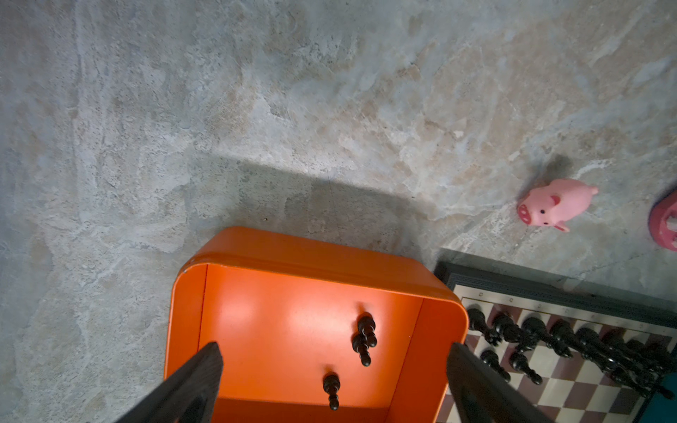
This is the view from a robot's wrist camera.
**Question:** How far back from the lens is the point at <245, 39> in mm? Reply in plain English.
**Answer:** The point at <245, 39> sits about 157 millimetres away.

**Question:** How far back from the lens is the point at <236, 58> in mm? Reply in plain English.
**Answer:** The point at <236, 58> sits about 159 millimetres away.

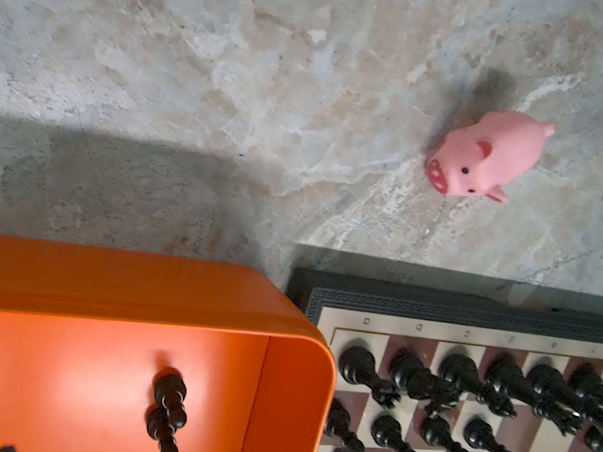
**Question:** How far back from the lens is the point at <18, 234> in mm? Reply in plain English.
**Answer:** The point at <18, 234> sits about 156 millimetres away.

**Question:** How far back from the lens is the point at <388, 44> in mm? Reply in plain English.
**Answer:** The point at <388, 44> sits about 214 millimetres away.

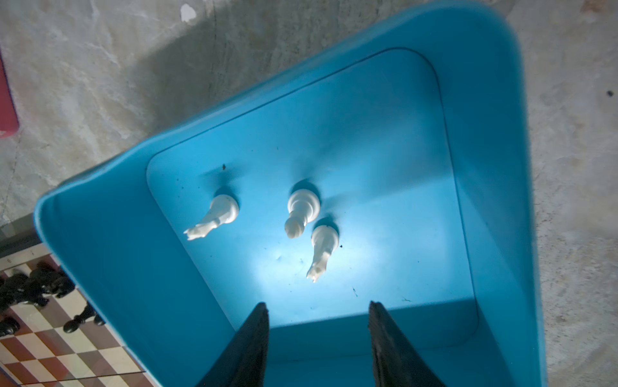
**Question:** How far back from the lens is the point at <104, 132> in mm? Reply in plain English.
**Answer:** The point at <104, 132> sits about 143 millimetres away.

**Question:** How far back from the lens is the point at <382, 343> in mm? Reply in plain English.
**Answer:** The point at <382, 343> sits about 75 millimetres away.

